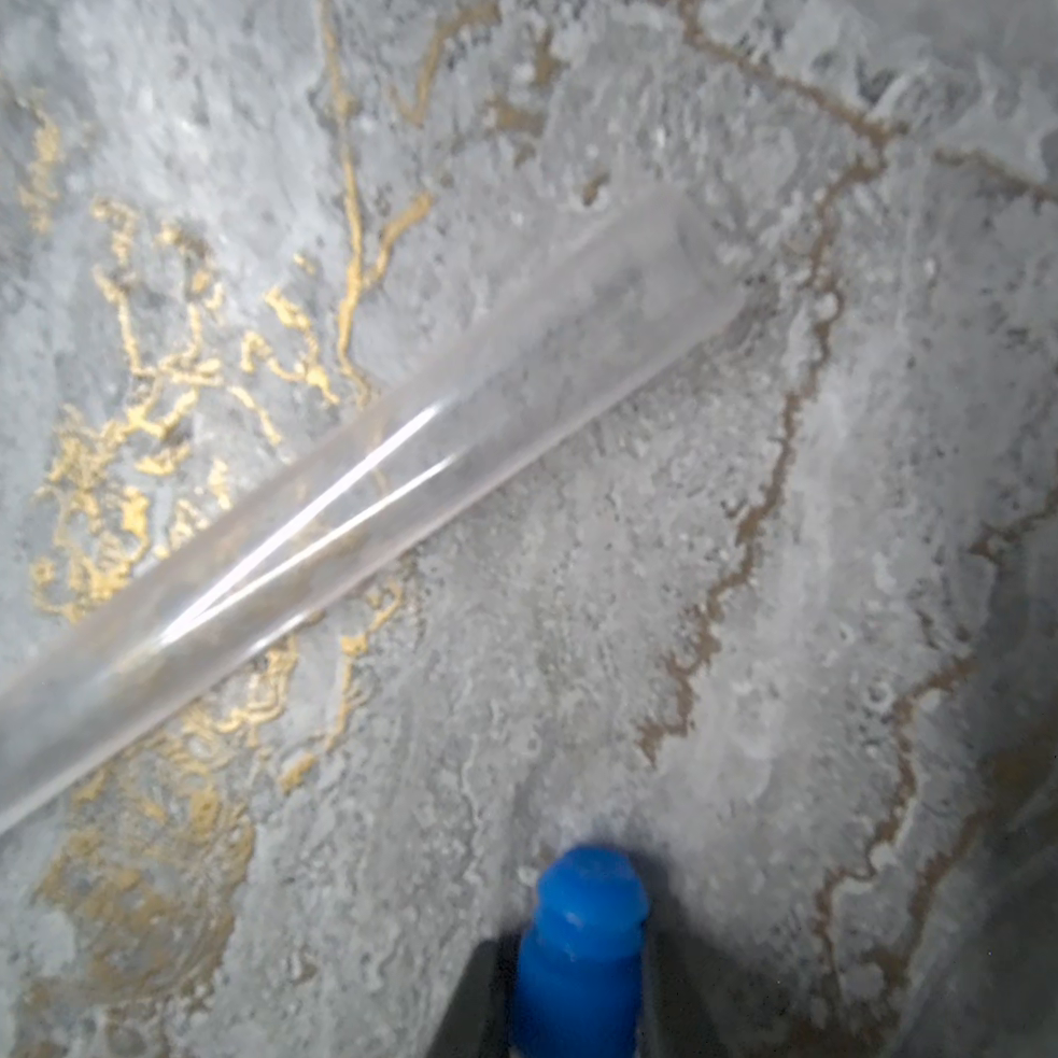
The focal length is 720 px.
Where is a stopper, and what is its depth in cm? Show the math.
Pixel: (577, 977)
Endpoints: (516, 959), (642, 971)
Size in pixels = sqrt((642 - 516)**2 + (971 - 959)**2) = 127 px
Real size ~ 1.5 cm
Distance from the camera = focal length * real size / size in pixels = 720 * 1.5 / 127 = 8.5 cm
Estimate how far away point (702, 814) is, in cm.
9.0
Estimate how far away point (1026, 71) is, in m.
0.077
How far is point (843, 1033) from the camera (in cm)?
9.4
